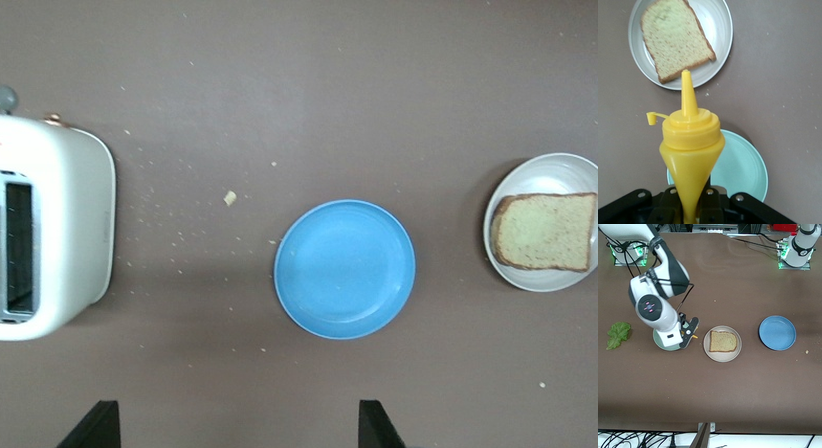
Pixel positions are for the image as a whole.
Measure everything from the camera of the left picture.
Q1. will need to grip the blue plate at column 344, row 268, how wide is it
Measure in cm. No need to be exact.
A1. 20cm

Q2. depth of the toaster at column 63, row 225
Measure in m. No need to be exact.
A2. 0.39m

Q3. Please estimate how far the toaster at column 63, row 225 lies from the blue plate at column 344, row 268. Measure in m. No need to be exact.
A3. 0.36m

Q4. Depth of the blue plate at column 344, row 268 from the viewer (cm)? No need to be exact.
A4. 58cm

